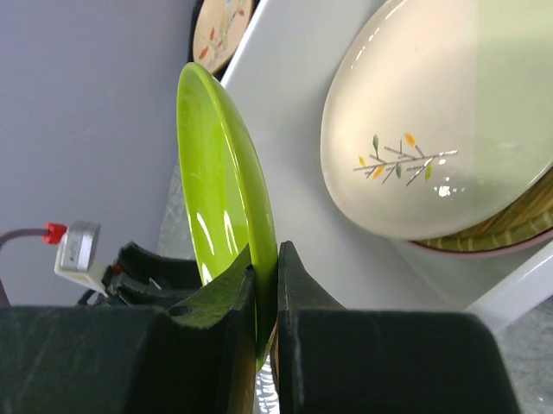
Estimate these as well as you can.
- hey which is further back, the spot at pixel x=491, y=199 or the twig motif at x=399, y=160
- the twig motif at x=399, y=160
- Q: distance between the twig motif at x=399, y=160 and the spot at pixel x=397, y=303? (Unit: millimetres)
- 109 millimetres
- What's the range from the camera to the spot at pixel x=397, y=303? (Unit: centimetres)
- 25.5 centimetres
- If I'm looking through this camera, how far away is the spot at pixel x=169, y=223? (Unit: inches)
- 30.1 inches
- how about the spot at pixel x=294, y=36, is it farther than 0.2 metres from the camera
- yes
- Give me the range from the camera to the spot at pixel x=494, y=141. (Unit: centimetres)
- 20.6 centimetres
